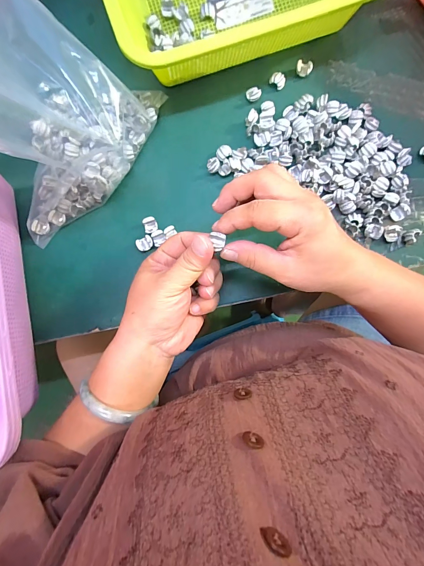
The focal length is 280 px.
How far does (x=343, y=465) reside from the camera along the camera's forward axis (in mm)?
149

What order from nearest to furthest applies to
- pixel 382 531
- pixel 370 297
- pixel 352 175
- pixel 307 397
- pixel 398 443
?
pixel 382 531
pixel 398 443
pixel 307 397
pixel 370 297
pixel 352 175

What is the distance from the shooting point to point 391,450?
14.6 cm

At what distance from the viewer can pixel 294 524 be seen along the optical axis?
0.430 ft

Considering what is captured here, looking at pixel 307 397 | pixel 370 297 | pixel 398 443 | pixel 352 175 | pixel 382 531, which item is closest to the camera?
pixel 382 531

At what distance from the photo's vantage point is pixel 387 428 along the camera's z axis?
6.05 inches

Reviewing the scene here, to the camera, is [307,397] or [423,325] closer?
[307,397]

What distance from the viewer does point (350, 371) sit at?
0.625ft

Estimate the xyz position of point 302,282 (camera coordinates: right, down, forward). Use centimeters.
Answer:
(6.9, 0.0, 21.5)

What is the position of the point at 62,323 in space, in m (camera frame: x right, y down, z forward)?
(-0.162, 0.043, 0.306)

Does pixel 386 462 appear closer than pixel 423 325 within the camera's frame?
Yes

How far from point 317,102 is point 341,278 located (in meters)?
0.214

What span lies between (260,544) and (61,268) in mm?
295

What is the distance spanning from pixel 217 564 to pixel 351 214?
295 mm

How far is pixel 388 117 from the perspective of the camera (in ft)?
1.010

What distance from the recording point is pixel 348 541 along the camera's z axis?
123 mm

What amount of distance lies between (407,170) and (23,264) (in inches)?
16.88

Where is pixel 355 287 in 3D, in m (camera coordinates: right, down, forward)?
(0.110, 0.004, 0.218)

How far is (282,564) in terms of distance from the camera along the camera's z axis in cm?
11.6

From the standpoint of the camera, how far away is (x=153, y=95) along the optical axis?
12.59 inches

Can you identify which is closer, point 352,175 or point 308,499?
point 308,499

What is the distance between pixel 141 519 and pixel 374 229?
30.7 centimetres

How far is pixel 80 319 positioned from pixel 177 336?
0.136 m
